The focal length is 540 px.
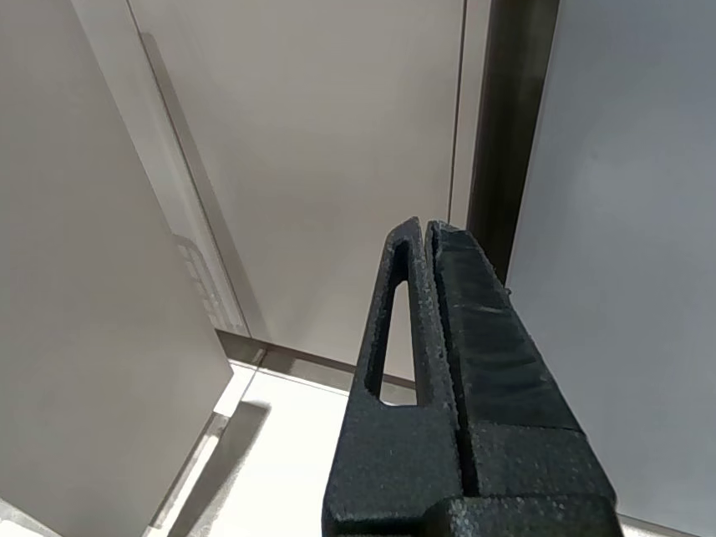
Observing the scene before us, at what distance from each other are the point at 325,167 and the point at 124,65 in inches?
8.96

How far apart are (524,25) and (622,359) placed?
320 millimetres

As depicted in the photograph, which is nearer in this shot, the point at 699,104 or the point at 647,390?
the point at 699,104

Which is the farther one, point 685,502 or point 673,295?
point 685,502

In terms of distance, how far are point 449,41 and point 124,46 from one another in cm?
32.6

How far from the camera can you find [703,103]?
12.02 inches

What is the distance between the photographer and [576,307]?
0.471 meters

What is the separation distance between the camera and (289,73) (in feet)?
1.595

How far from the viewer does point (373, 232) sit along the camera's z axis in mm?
605

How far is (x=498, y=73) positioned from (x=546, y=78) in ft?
0.333

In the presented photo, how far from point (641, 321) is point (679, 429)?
18.6 cm

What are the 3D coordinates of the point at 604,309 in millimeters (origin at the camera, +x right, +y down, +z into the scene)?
(218, 36, 462)

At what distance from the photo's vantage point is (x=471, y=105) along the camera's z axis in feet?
1.471

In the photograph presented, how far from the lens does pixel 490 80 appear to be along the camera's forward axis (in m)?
0.431

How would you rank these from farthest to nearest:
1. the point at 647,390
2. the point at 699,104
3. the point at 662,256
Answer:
the point at 647,390 → the point at 662,256 → the point at 699,104

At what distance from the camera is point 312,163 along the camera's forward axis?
1.834ft

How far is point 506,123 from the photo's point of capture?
0.453 meters

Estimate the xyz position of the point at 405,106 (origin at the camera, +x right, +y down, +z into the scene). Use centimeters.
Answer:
(4.3, -14.4, 47.1)

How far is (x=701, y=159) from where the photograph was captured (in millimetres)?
331

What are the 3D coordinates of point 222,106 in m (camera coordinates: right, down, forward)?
(-0.136, -0.164, 0.546)

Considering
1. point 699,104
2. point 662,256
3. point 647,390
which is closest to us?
point 699,104

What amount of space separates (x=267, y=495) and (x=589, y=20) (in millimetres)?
788

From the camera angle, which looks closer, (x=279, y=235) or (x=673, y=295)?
(x=673, y=295)
